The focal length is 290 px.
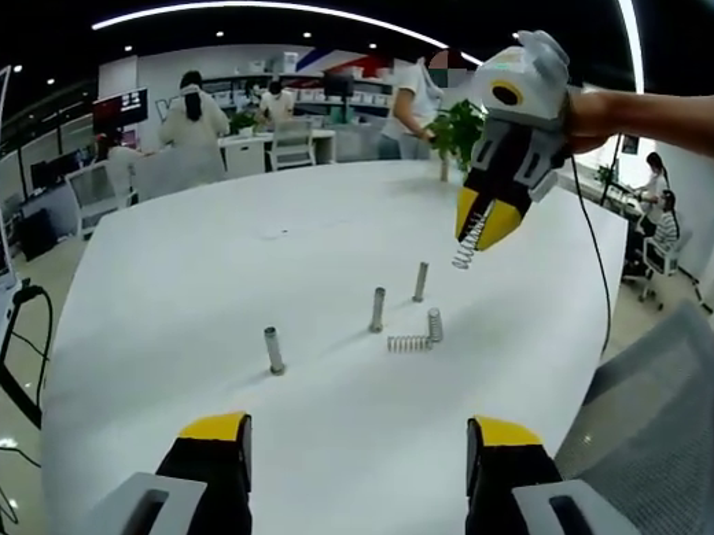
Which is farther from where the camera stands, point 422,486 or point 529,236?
point 529,236

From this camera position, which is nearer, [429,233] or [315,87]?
[429,233]

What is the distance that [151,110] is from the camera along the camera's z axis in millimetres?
3771

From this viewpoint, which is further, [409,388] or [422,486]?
[409,388]

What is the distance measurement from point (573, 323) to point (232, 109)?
5.85 meters

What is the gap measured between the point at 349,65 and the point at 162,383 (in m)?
6.71

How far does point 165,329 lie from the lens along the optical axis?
320mm

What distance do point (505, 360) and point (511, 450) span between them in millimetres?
277

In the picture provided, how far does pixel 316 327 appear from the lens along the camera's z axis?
1.141 feet

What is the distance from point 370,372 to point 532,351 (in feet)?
0.70

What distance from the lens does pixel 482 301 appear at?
1.345 ft

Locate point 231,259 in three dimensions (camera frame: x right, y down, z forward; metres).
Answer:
(-0.224, -0.016, 0.485)

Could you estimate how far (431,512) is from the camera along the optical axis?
15.9 cm

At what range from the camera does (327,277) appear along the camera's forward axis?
0.44 metres

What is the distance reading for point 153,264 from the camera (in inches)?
18.26

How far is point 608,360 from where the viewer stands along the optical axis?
292mm

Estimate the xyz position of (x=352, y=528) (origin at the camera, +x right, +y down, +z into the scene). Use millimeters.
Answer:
(-5, 191, 148)

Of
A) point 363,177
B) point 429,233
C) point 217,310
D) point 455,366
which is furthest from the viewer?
point 363,177

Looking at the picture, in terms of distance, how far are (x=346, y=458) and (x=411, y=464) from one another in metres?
0.06

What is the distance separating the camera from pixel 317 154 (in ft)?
10.54

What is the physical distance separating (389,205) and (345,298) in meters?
0.44

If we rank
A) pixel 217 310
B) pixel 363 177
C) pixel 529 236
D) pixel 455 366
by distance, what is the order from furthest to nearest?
pixel 363 177 > pixel 529 236 > pixel 217 310 > pixel 455 366

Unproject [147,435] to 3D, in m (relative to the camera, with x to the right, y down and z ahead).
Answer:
(-0.205, 0.157, 0.189)
